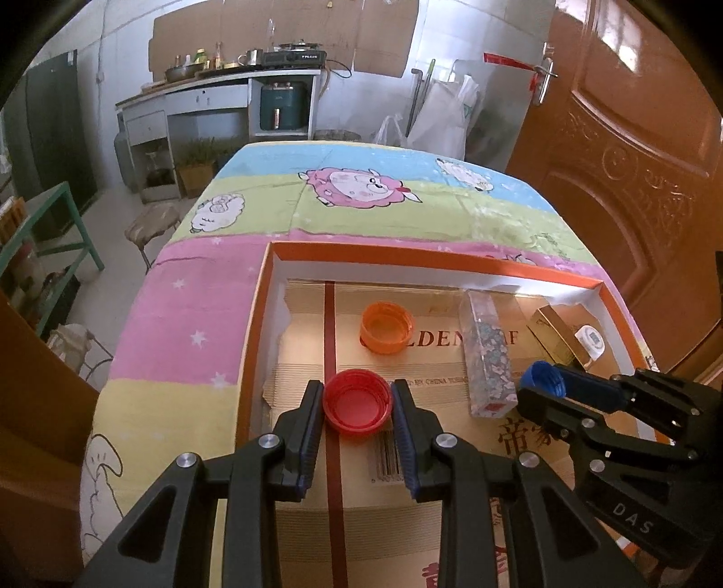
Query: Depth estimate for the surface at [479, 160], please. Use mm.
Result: Roughly 1203 millimeters
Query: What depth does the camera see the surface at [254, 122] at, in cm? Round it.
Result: Roughly 114 centimeters
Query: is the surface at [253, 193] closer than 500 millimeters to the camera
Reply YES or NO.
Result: YES
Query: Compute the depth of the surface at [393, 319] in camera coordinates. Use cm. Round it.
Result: Roughly 16 centimeters
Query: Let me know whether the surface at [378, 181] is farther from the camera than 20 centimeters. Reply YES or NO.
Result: YES
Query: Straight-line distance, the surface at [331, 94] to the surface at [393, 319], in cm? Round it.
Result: Roughly 182 centimeters
